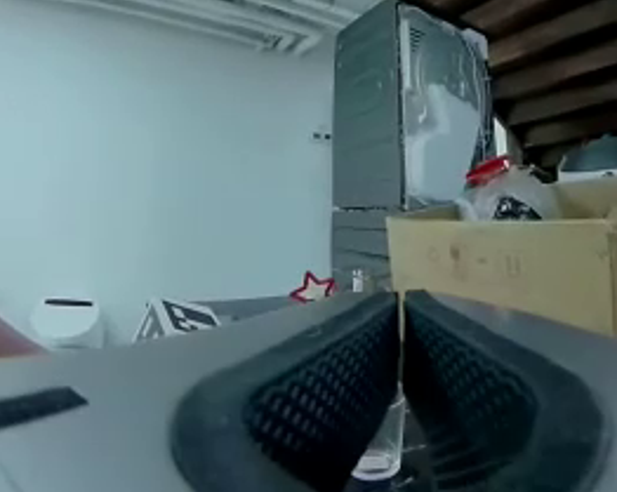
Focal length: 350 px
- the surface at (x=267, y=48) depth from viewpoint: 293.1 cm.
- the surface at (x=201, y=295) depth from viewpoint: 308.6 cm.
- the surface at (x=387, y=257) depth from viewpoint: 129.8 cm.
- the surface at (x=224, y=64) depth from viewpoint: 291.6 cm.
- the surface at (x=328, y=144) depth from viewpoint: 337.3 cm.
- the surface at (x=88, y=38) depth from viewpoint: 248.5 cm.
